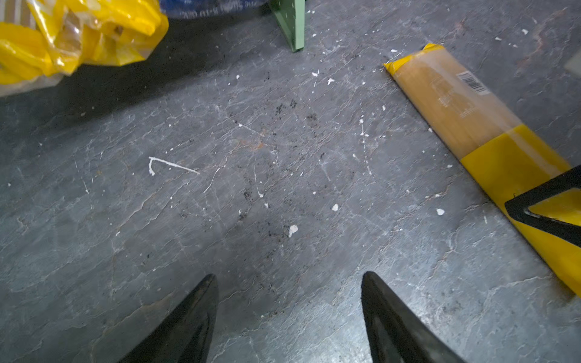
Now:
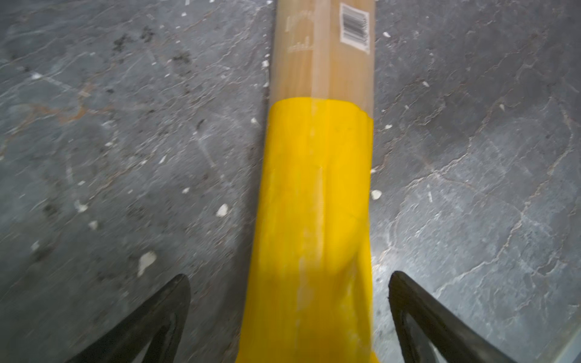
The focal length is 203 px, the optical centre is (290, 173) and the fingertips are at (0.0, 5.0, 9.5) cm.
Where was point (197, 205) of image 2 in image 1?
[320, 202]
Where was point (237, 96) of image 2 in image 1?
[344, 140]
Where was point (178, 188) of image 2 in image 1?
[310, 191]
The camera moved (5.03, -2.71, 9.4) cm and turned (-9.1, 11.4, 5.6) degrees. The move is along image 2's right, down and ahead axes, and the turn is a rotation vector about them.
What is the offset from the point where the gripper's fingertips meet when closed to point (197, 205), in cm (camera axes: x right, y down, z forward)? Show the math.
Match in image 1: (320, 202)
Lens distortion: small
Without the rotation = (320, 202) rotated by (9.1, -11.4, -5.6) degrees = (280, 168)
Disparity in x = 280 - 197 = 83 px
Pixels from centre = 280 - 290 = -10 px
Depth = (focal length * move right - pixels from centre * move ahead) / disparity = (203 * 5.03 - (-10) * 9.4) / 83 = (1021.09 - (-94)) / 83 = 1115.09 / 83 = 13.4 cm
Right of the camera = (x - centre x) * depth / focal length = (197 - 290) * 13.4 / 203 = -6.1 cm
Down from the camera = (y - centre y) * depth / focal length = (205 - 173) * 13.4 / 203 = 2.1 cm
From the fingertips = (right, down, depth) - fingertips = (-6.1, 2.1, 13.4) - (0.0, 5.0, 9.5) = (-6.1, -2.9, 3.9) cm
Between the fingers? no
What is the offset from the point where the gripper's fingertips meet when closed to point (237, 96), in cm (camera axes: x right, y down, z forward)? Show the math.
Match in image 1: (344, 140)
Lens distortion: small
Without the rotation = (344, 140) rotated by (9.1, -11.4, -5.6) degrees = (299, 104)
Disparity in x = 299 - 237 = 62 px
Pixels from centre = 299 - 290 = 9 px
Depth = (focal length * move right - pixels from centre * move ahead) / disparity = (203 * 5.03 - 9 * 9.4) / 62 = (1021.09 - 84.6) / 62 = 936.49 / 62 = 15.1 cm
Right of the camera: about -3.9 cm
Down from the camera: about -5.3 cm
From the fingertips = (right, down, depth) - fingertips = (-3.9, -5.3, 15.1) - (0.0, 5.0, 9.5) = (-3.9, -10.3, 5.6) cm
Between the fingers? no
